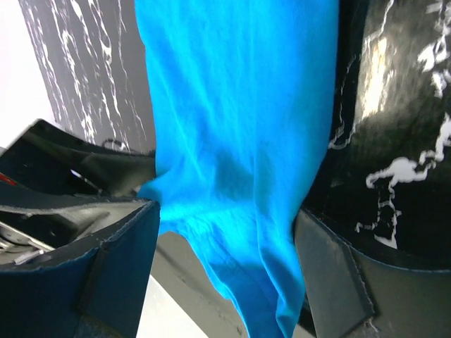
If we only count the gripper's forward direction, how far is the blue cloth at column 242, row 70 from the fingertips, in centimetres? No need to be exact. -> Something like 4 centimetres.
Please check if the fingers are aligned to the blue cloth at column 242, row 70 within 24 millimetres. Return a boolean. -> False
